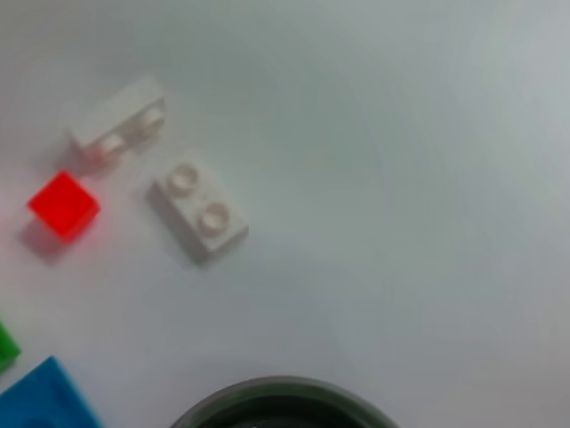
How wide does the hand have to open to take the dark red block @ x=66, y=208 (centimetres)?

1.7

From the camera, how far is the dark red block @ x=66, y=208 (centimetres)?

24.5

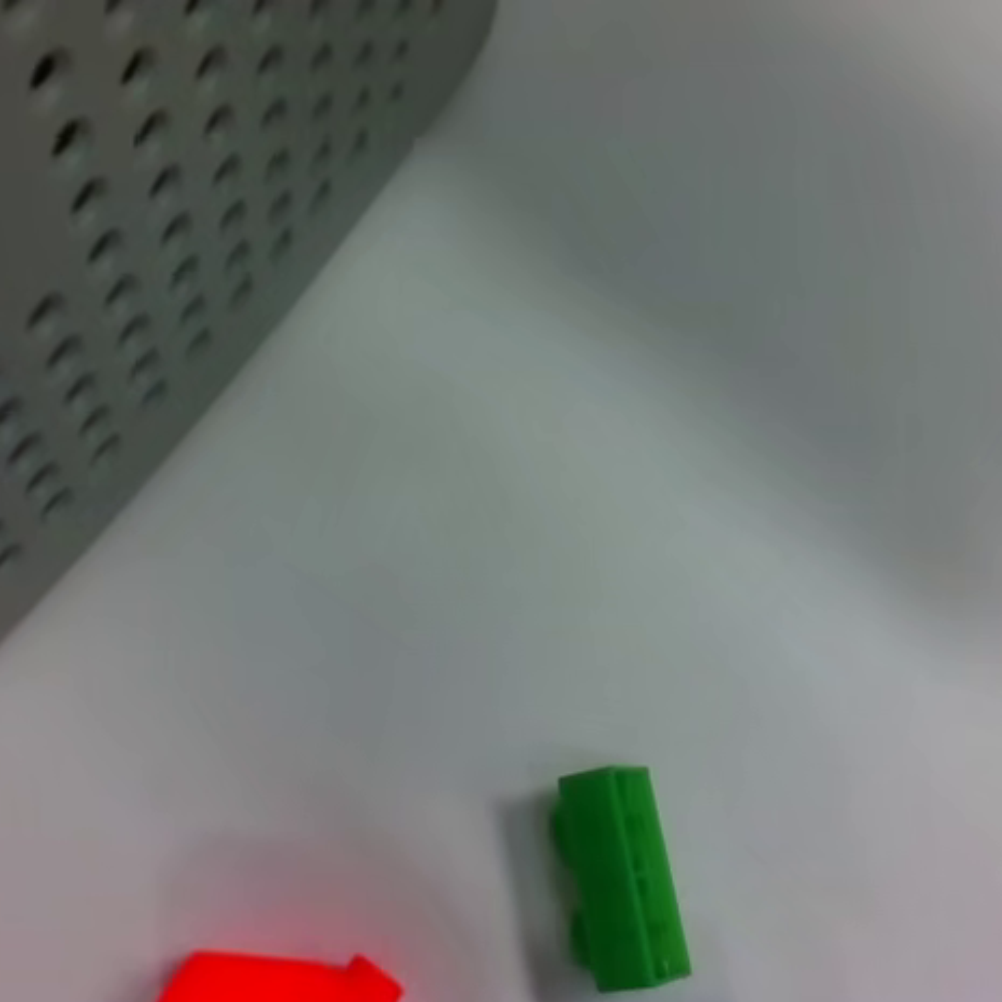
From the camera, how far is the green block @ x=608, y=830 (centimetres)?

19.5

